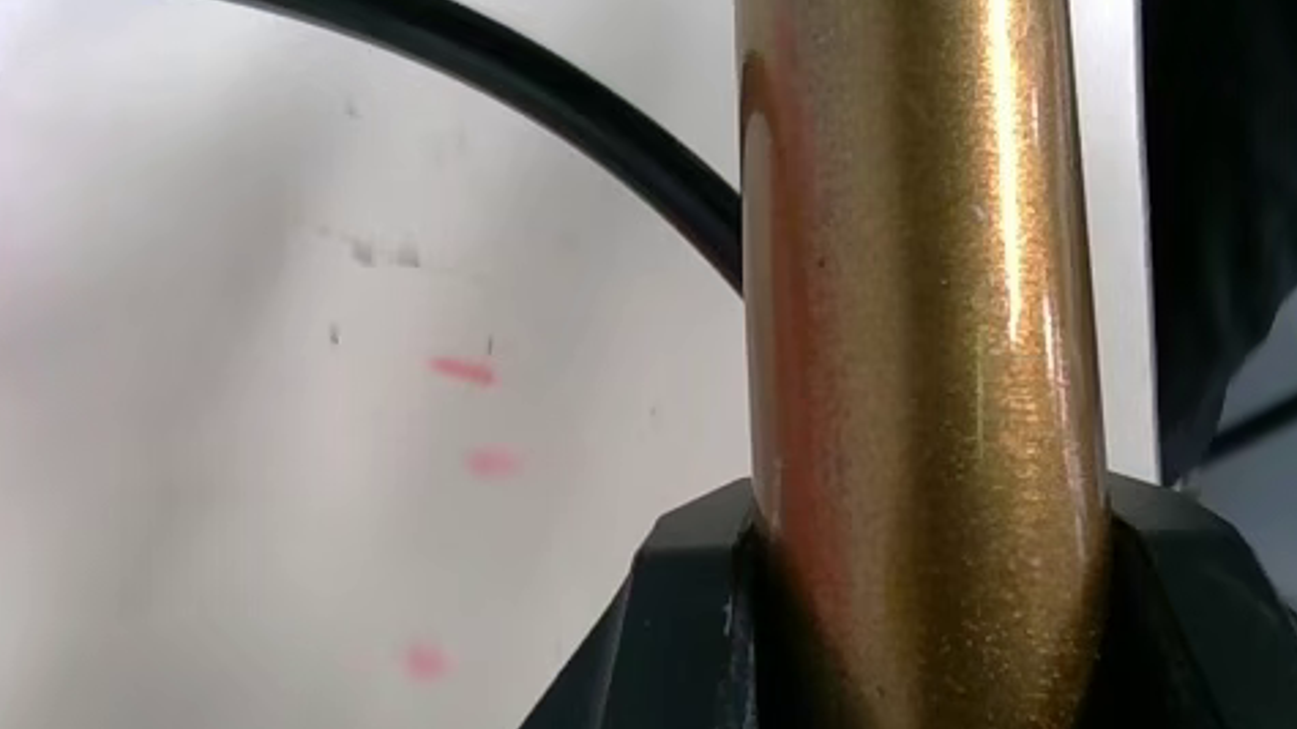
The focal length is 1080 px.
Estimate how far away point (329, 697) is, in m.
0.144
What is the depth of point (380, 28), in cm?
12.6
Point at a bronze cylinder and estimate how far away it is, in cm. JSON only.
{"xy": [921, 309], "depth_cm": 7.1}
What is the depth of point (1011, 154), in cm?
7.4
